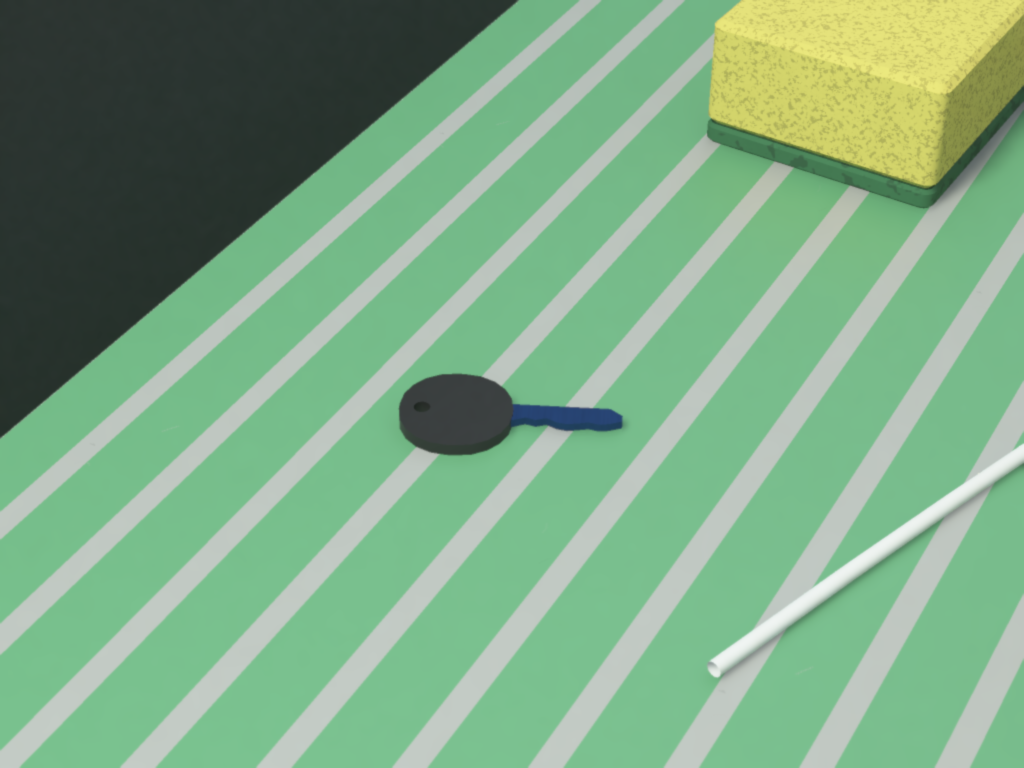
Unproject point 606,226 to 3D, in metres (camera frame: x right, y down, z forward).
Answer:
(0.026, -0.043, 0.554)

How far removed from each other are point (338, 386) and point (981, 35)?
20.6cm

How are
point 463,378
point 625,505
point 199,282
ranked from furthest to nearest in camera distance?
point 199,282 → point 463,378 → point 625,505

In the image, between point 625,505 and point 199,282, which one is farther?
point 199,282

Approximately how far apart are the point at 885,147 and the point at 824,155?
2.0cm

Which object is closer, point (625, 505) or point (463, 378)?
point (625, 505)

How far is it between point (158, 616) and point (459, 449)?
0.083 m

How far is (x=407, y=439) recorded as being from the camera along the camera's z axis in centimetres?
48.1

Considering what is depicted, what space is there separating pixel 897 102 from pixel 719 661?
19.3cm

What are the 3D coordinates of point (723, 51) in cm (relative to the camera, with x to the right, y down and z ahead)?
(5.9, -9.3, 56.9)

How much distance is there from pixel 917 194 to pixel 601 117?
98 mm

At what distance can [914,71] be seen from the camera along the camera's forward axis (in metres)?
0.544

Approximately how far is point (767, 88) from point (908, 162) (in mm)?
45

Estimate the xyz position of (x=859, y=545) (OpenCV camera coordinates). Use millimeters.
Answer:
(77, 36, 454)

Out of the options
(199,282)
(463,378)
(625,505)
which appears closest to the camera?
(625,505)

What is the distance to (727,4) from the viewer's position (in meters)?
0.656

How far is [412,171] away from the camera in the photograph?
0.575m

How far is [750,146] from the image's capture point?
581 millimetres

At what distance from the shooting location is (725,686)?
16.52 inches

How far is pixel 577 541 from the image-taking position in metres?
0.454

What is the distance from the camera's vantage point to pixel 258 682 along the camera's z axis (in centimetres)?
42.0

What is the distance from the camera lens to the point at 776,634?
42.9cm
